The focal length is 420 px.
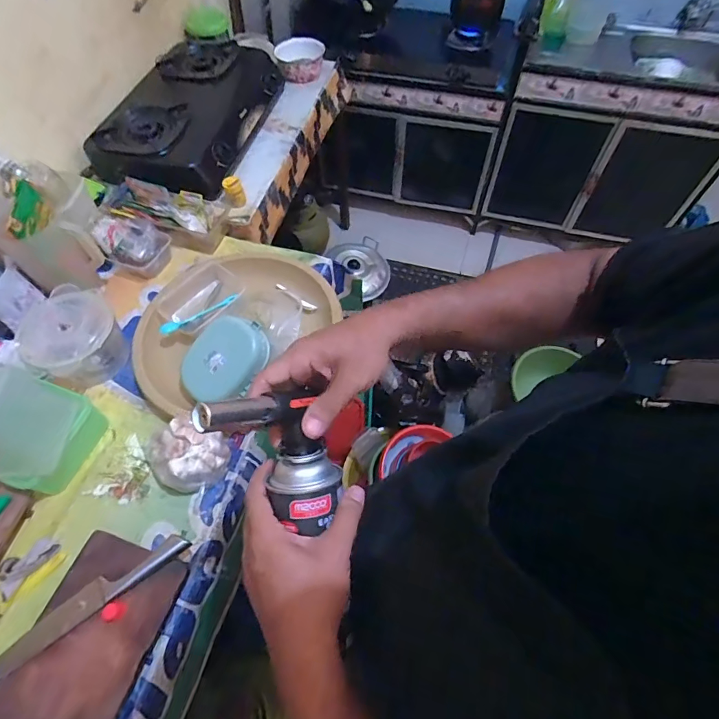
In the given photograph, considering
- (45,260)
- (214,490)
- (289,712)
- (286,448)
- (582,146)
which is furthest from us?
(582,146)

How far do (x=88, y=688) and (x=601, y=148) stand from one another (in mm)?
1928

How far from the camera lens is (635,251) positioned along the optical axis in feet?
1.181

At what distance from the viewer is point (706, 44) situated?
144.3cm

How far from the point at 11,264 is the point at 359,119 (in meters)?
1.302

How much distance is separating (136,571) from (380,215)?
175.5cm

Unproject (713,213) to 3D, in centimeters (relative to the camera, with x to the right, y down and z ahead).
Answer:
(142.5, -58.8, 169.3)

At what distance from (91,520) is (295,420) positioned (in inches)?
22.95

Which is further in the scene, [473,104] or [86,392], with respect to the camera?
[473,104]

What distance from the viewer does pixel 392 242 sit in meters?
2.105

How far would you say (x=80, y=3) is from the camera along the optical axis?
1.022 meters

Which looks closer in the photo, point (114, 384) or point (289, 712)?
point (289, 712)

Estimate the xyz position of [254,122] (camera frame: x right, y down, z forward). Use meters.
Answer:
(-0.296, -0.669, 1.190)

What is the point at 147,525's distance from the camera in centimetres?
71.8

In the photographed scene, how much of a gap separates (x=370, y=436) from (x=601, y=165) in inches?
50.20

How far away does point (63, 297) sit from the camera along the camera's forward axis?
0.836 meters

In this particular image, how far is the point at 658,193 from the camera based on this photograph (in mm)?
1567

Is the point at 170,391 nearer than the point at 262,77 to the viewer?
Yes

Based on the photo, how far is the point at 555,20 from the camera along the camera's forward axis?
1.393 meters

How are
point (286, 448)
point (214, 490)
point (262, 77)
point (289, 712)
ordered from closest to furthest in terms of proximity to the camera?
point (289, 712) → point (286, 448) → point (214, 490) → point (262, 77)

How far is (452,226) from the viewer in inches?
77.43

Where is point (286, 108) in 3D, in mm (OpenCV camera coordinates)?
(-218, -748, 1254)

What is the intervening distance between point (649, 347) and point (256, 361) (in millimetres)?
656
